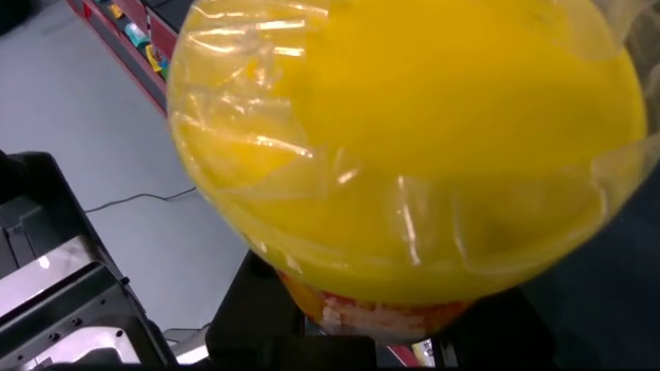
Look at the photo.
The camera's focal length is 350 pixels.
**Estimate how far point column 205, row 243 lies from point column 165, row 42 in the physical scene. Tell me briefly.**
Point column 165, row 42 and point column 205, row 243 are 0.966 m apart.

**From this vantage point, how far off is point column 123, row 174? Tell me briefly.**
Point column 123, row 174 appears at a camera distance of 1.487 m.

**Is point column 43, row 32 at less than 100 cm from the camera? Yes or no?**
No.

